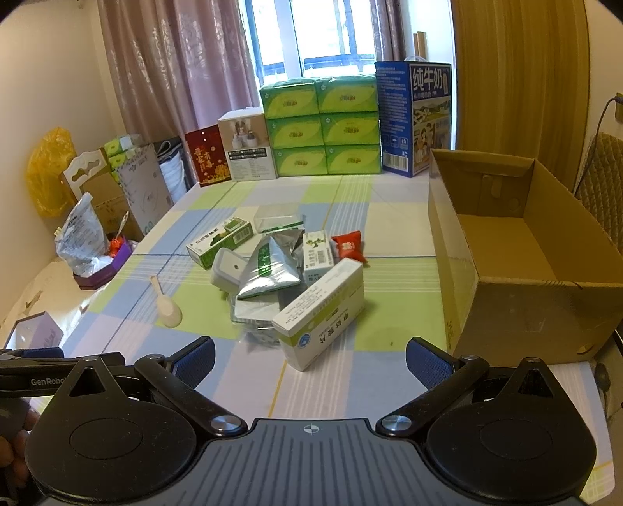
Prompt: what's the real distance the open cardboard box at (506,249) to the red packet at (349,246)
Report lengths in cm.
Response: Approximately 27.0 centimetres

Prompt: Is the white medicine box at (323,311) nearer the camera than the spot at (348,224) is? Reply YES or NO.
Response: YES

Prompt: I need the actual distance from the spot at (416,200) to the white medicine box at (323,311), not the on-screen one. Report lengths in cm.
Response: Approximately 38.3 centimetres

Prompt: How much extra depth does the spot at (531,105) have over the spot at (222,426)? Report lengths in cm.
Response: Approximately 50.2 centimetres

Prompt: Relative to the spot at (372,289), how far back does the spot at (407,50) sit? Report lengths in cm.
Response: Approximately 68.0 centimetres

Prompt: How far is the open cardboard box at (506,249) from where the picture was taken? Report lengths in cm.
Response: Approximately 40.9 centimetres

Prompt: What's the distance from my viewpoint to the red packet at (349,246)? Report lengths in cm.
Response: Approximately 43.9 centimetres

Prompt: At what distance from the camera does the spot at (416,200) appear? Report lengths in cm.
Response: Approximately 56.3 centimetres

